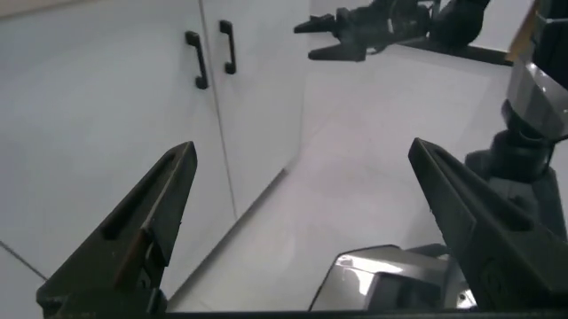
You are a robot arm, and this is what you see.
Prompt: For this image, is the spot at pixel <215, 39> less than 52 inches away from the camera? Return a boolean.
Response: true

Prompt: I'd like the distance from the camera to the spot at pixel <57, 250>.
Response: 16.5 inches.

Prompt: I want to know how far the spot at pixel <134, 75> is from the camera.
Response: 16.8 inches, roughly.

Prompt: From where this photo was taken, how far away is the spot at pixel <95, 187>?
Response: Depth: 17.2 inches.

